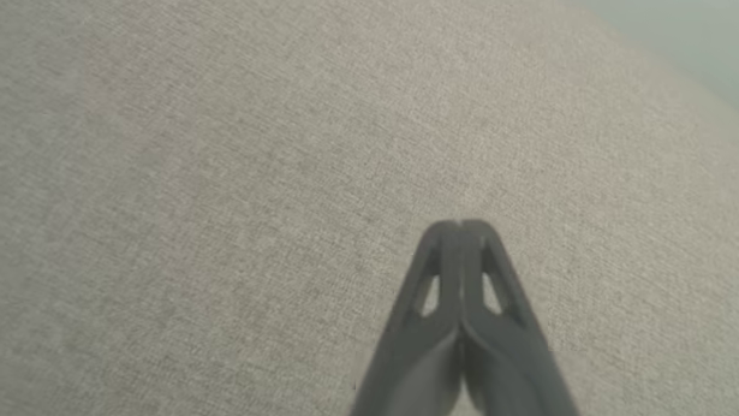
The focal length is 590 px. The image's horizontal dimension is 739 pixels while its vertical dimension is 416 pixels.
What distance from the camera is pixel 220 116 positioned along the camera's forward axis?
0.224 metres

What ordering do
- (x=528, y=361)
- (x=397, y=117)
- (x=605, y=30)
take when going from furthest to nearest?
1. (x=605, y=30)
2. (x=397, y=117)
3. (x=528, y=361)

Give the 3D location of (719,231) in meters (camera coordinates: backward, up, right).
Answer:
(-0.311, -0.014, 0.201)

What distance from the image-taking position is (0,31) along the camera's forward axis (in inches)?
8.37

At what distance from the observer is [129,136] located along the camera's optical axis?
20.7cm

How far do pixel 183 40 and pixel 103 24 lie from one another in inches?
1.05

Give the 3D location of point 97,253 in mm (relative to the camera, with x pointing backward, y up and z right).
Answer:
(-182, -13, -76)

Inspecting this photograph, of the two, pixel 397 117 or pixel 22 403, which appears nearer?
pixel 22 403

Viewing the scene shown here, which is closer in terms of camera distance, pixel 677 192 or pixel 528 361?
pixel 528 361

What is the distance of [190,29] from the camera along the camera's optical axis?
0.800ft

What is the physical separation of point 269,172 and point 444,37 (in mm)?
146

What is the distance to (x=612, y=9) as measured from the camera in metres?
0.759

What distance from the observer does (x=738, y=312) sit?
0.274m

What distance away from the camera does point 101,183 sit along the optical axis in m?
0.194

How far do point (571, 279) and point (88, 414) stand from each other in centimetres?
17.8

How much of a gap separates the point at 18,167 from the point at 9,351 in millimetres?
56

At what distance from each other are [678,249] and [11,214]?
27.9 centimetres

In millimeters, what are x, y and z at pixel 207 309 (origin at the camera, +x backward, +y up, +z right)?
(-185, -30, -47)

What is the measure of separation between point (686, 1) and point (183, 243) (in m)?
0.767

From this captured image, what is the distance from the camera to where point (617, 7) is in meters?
0.754

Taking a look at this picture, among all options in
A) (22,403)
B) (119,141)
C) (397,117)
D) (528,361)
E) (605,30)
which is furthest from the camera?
(605,30)

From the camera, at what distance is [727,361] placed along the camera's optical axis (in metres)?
0.252

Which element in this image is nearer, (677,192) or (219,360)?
(219,360)
